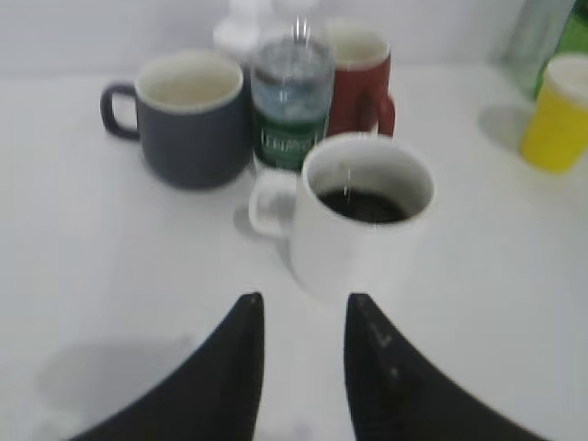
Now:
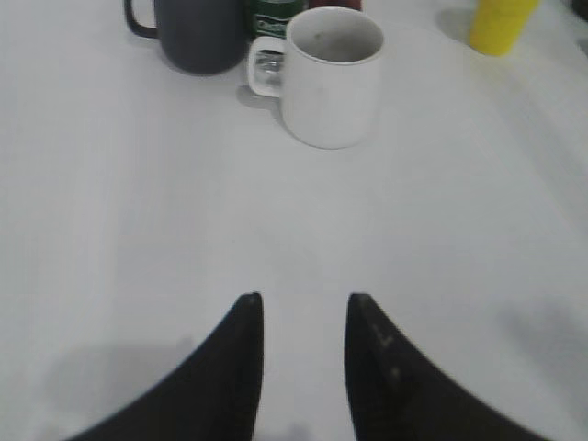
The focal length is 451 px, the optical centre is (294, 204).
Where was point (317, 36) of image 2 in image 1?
[340, 163]
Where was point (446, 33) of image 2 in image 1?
[491, 138]
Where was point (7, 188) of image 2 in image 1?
out of view
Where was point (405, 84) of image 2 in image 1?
[446, 212]
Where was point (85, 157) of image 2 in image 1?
[29, 319]
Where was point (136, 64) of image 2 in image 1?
[113, 173]
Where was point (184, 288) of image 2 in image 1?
out of view
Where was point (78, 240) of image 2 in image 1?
out of view
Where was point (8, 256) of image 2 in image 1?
out of view
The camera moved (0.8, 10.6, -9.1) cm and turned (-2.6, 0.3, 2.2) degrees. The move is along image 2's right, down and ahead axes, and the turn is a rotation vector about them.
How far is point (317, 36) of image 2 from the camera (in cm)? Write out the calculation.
In image 1: (340, 163)
Lens distortion: small
Without the rotation = (340, 163) rotated by (2.6, -0.3, -2.2) degrees = (336, 141)
Parallax in y = 141 - 36 = 105 px
Pixels from centre = 141 - 204 = -63 px
Depth = (focal length * move down - pixels from centre * move ahead) / parallax = (451 * 10.6 - (-63) * (-9.1)) / 105 = (4780.6 - 573.3) / 105 = 4207.3 / 105 = 40.1 cm
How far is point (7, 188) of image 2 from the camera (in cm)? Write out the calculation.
In image 1: out of view, so can't triangulate
Depth by eye ~ 36.1 cm
